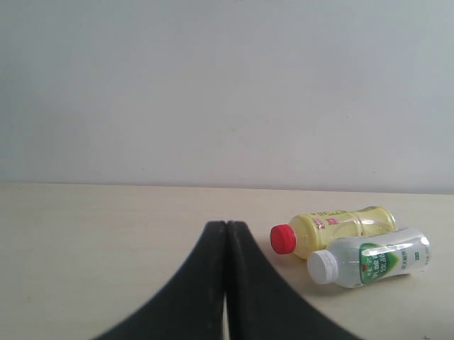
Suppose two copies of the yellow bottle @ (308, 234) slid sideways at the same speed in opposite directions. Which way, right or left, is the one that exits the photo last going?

left

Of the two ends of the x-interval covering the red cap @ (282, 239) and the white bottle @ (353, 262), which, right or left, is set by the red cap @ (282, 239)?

left

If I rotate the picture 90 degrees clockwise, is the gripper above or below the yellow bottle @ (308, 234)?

above

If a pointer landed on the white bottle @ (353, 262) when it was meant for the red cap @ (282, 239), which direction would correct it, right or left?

left

